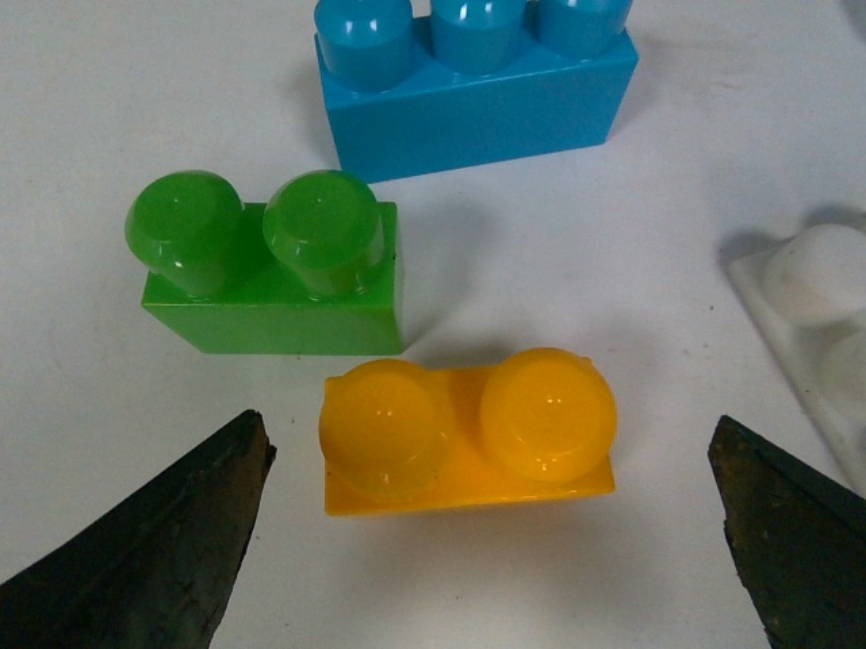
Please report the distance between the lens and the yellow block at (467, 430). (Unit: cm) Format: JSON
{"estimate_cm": 11.6}
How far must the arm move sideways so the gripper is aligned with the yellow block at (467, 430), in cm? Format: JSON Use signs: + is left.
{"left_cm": 0.3}
